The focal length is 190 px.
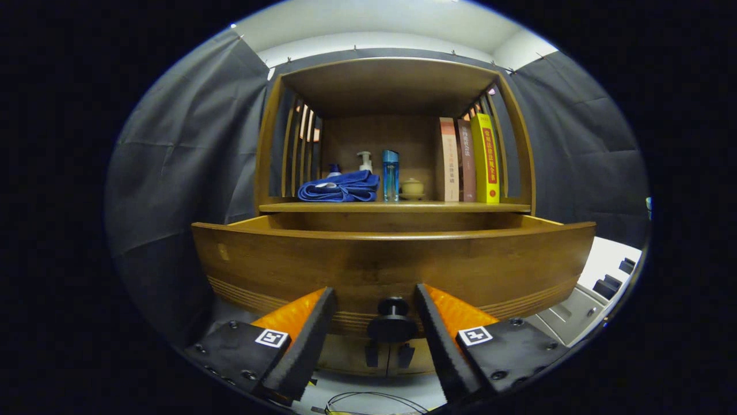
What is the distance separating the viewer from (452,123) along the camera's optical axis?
0.452m

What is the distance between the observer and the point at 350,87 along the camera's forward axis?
1.405ft

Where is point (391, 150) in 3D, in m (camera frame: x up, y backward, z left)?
(0.247, -0.596, -0.061)

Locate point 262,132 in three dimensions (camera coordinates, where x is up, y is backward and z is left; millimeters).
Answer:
(205, -321, 241)

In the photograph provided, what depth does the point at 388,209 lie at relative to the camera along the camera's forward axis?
0.315m

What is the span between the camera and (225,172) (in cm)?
75.7

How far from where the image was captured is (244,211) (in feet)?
2.897

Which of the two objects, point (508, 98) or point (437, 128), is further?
point (437, 128)

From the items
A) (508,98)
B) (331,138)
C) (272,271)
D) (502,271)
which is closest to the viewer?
(502,271)

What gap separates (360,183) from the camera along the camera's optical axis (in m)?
0.445

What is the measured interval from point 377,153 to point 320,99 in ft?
1.004

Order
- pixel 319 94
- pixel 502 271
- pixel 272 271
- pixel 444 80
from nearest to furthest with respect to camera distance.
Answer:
pixel 502 271, pixel 272 271, pixel 444 80, pixel 319 94

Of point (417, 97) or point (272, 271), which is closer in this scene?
point (272, 271)

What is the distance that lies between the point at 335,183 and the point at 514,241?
39.8 cm

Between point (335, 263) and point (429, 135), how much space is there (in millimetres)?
662

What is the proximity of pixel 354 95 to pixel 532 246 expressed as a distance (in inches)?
24.51

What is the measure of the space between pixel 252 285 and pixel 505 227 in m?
0.450

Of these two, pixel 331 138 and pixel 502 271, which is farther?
pixel 331 138

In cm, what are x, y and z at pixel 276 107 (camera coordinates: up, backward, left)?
(29.6, -33.7, 23.2)

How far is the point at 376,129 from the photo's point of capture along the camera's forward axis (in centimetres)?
64.9

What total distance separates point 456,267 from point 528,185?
0.970ft

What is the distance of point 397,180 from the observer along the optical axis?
608mm

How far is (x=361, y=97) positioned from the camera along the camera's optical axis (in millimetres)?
495
